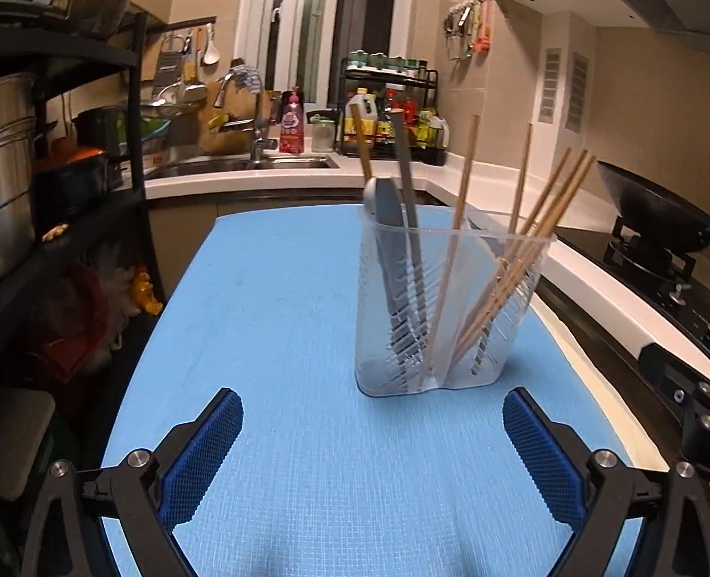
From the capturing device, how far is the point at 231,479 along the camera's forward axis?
191 millimetres

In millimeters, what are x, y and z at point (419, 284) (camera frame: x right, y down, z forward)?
(45, -3, 225)

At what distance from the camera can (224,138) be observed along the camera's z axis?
1.114 meters

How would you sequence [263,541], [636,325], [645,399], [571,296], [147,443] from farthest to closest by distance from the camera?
[571,296] → [636,325] → [645,399] → [147,443] → [263,541]

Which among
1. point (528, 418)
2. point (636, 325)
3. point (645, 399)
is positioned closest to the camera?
point (528, 418)

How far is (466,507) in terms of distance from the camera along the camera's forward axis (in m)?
0.179

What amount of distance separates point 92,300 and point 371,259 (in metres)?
0.684

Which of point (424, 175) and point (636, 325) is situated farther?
point (424, 175)

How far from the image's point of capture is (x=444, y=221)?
649mm

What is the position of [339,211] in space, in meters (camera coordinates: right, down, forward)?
(-0.034, -0.162, 0.675)

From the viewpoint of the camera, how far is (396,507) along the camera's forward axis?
0.183 metres

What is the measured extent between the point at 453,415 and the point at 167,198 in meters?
0.867

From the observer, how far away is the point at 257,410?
250 mm

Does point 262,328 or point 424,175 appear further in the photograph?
point 424,175

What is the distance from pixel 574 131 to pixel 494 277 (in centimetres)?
103.1

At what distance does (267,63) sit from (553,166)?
125.2 cm

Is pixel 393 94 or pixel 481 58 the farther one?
pixel 393 94

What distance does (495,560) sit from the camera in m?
0.140

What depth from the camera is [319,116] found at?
4.100 feet

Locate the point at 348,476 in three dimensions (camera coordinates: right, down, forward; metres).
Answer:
(-0.006, 0.132, 0.204)

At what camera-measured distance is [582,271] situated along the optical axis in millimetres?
409

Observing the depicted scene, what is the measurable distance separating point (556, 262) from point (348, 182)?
58.5 centimetres

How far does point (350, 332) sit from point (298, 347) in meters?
0.059
